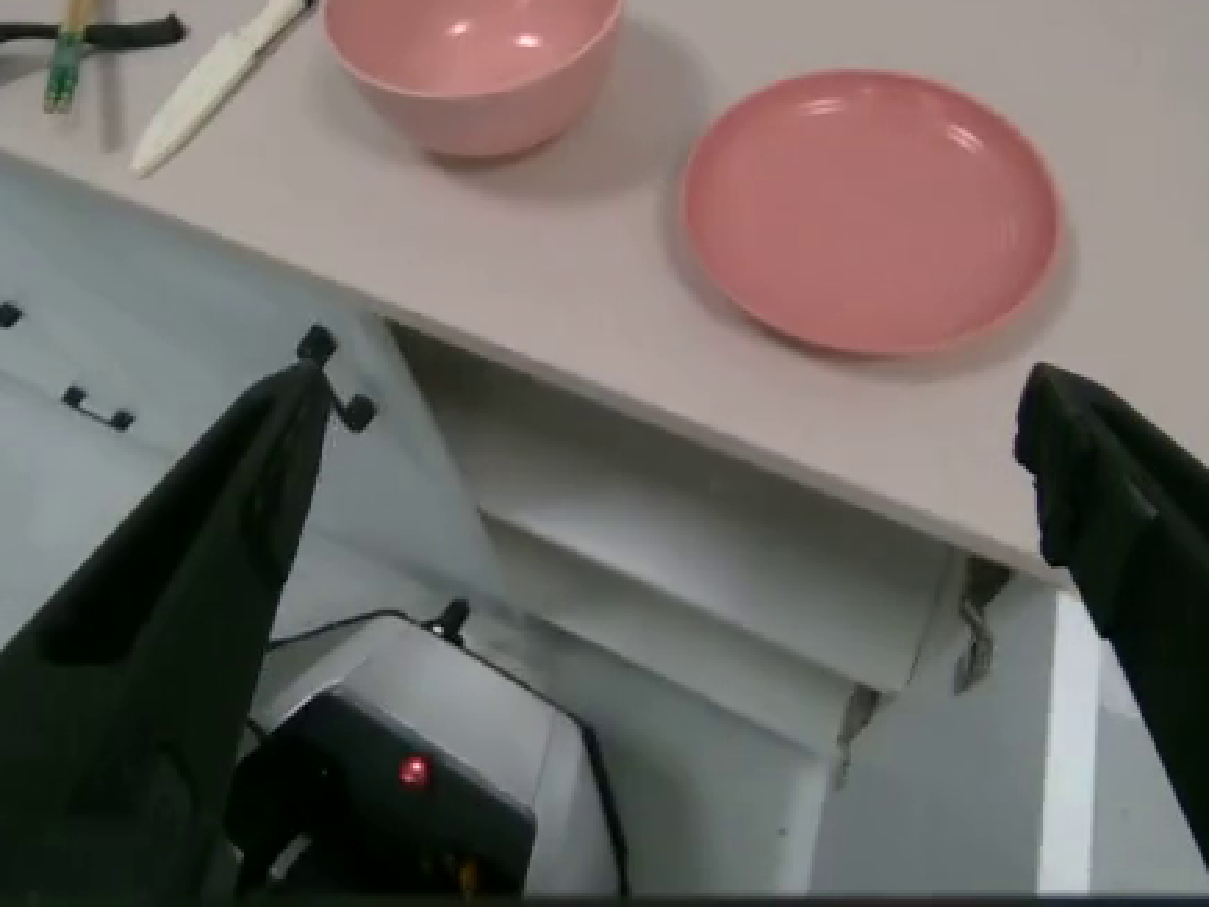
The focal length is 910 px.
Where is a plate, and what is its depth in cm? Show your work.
Pixel: (872, 206)
Endpoints: (683, 213), (1060, 213)
Span in the image = 1060 − 683 = 377 px
True span ≈ 16.6 cm
Distance = focal length × true span ÷ span in the image = 910 × 16.6 ÷ 377 = 40.1 cm
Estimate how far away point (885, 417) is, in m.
0.370
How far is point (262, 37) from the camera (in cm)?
51.1
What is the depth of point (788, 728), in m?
0.913
